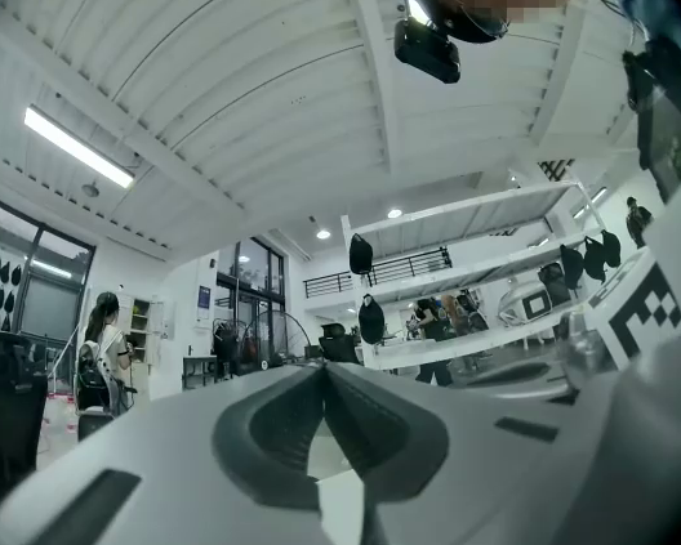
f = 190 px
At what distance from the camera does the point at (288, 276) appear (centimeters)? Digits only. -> 715.2
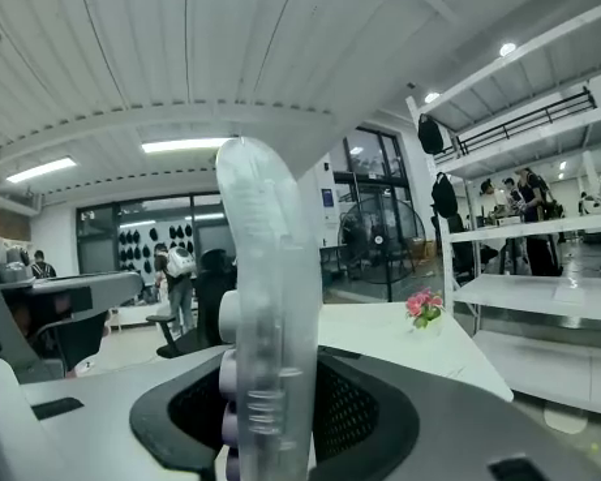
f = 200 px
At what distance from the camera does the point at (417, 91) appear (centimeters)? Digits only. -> 458.0
